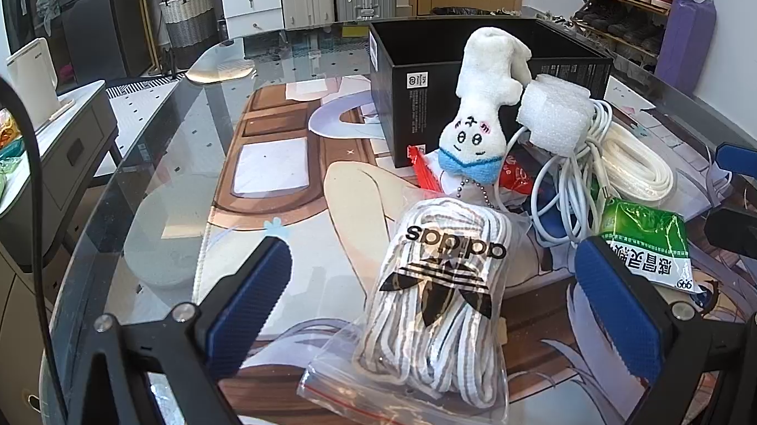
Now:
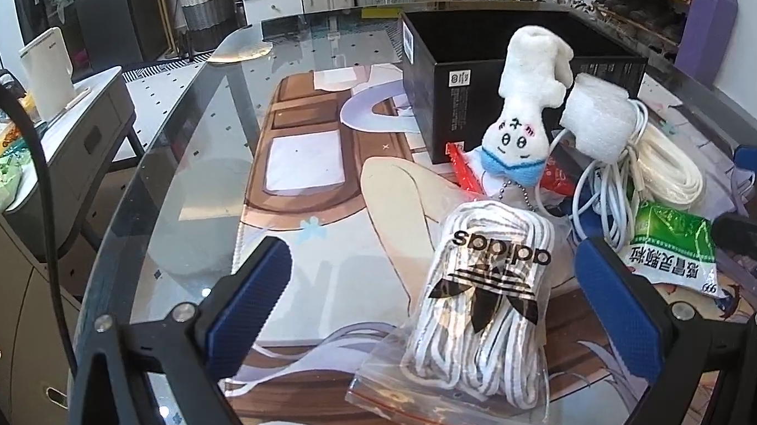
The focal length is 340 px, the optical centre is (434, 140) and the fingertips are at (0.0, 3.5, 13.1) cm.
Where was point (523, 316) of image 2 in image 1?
[477, 310]
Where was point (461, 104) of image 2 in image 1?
[420, 106]
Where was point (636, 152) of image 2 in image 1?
[599, 150]
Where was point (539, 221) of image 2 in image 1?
[495, 216]
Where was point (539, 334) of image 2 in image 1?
[495, 330]
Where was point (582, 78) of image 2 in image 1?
[543, 78]
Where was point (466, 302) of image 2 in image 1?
[417, 295]
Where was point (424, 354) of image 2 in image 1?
[374, 347]
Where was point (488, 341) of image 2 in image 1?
[440, 335]
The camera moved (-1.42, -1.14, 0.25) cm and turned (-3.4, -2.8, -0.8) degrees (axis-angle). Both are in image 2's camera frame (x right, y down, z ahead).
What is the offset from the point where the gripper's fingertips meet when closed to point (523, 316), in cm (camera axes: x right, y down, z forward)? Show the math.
In image 1: (477, 310)
Lens distortion: too large to triangulate
Depth by eye ≈ 11.8 cm
Right of the camera ≈ 3.5 cm
Down from the camera ≈ 7.0 cm
From the fingertips = (right, down, depth) - fingertips = (3.5, 7.0, 11.8) - (0.0, 3.5, 13.1) = (3.5, 3.5, -1.3) cm
Between the fingers? no
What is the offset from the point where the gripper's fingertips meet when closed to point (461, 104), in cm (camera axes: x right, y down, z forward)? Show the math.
In image 1: (420, 106)
Lens distortion: small
Corrected for the turn = (420, 106) rotated by (3.4, 2.8, 0.8) degrees = (437, 85)
Shift in x = 437 - 461 = -24 px
Pixels from centre = 437 - 434 = 3 px
Depth = (focal length × move right - pixels from centre × move ahead) / shift = (340 × (-1.42) - 3 × 0.25) / (-24) = (-482.8 - 0.75) / (-24) = -483.55 / (-24) = 20.1 cm
Right of the camera = (x - centre x) × depth / focal length = (461 - 434) × 20.1 / 340 = 1.6 cm
Down from the camera = (y - centre y) × depth / focal length = (104 - 140) × 20.1 / 340 = -2.1 cm
From the fingertips = (right, down, depth) - fingertips = (1.6, -2.1, 20.1) - (0.0, 3.5, 13.1) = (1.6, -5.6, 7.0) cm
Between the fingers? no
